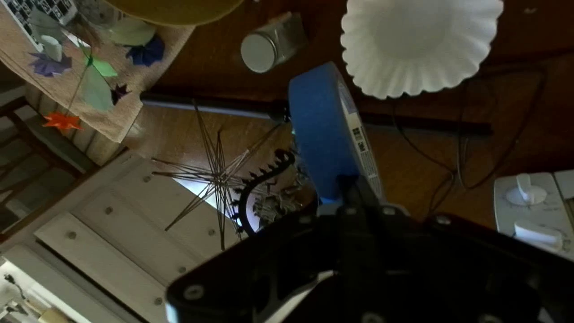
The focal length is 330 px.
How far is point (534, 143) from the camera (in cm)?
41.4
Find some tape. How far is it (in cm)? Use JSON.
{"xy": [319, 130], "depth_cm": 16.6}
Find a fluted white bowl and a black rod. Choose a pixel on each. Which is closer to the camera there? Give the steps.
Fluted white bowl: at (416, 41), depth ≈ 39.4 cm
Black rod: at (215, 105), depth ≈ 53.3 cm
Depths: 39.4 < 53.3
Closer to the camera: fluted white bowl
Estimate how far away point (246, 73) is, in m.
0.52
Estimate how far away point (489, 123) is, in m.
0.38
